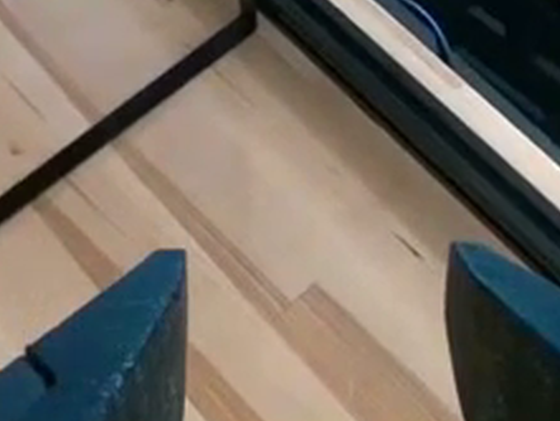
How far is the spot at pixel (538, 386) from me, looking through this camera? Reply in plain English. The distance between the lens and the spot at pixel (538, 386) is 81 mm.
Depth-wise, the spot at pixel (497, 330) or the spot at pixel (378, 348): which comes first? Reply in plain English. Of the spot at pixel (497, 330) and the spot at pixel (378, 348), the camera is closer to the spot at pixel (497, 330).
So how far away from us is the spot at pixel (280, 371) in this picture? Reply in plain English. The spot at pixel (280, 371) has a depth from the camera of 339 mm.
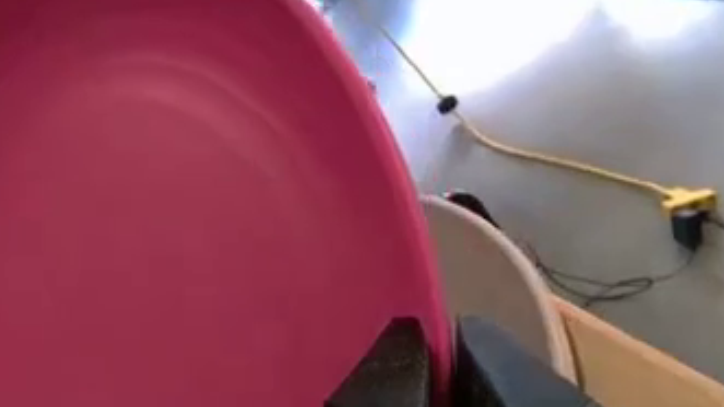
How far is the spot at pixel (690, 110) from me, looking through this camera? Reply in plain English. The distance between the lens and the spot at pixel (690, 110) is 1690 mm.
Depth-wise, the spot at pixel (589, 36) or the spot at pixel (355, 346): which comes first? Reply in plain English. Of the spot at pixel (589, 36) and the spot at pixel (355, 346), the camera is closer to the spot at pixel (355, 346).
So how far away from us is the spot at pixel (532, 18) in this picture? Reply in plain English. The spot at pixel (532, 18) has a depth from the camera of 2318 mm.
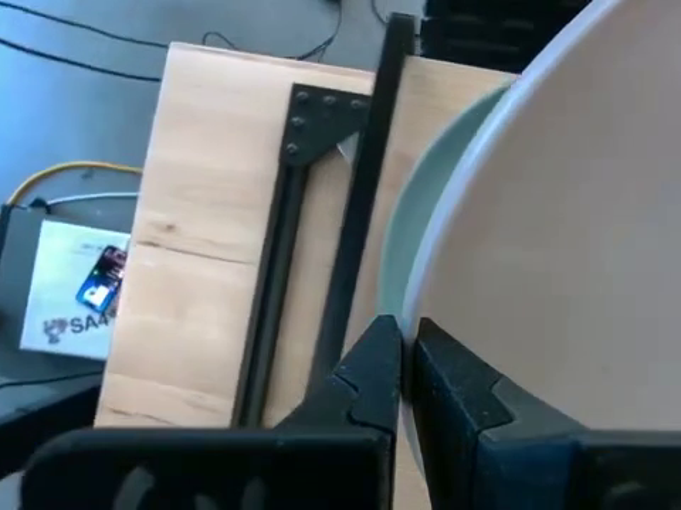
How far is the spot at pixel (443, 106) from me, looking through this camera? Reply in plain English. The distance between the lens and the spot at pixel (443, 106) is 215 mm.
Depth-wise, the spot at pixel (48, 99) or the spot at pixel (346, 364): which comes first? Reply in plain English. Of the spot at pixel (48, 99) and the spot at pixel (346, 364), the camera is closer to the spot at pixel (346, 364).
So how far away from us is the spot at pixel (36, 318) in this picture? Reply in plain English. The spot at pixel (36, 318) has a depth from the camera of 1083 mm.
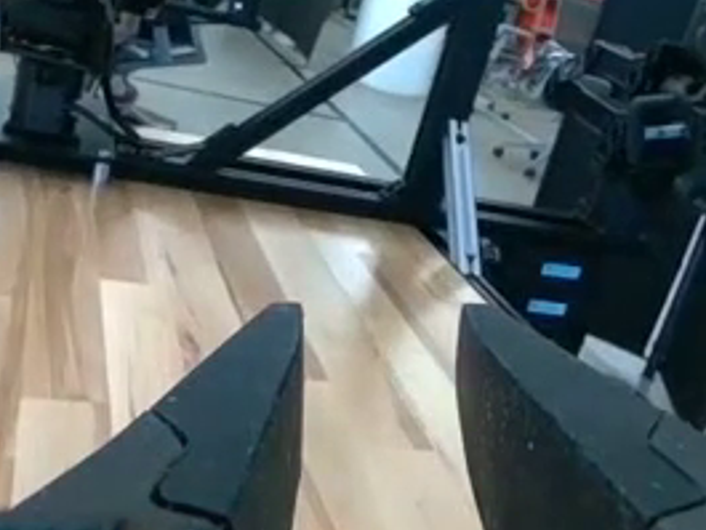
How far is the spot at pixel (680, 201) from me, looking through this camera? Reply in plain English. The distance between the lens and the spot at pixel (680, 201) is 895 mm.
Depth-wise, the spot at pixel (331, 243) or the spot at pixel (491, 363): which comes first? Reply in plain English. Of the spot at pixel (331, 243) and the spot at pixel (491, 363), the camera is closer to the spot at pixel (491, 363).
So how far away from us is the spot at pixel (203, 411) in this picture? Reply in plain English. The spot at pixel (203, 411) has a depth from the camera of 74 mm.
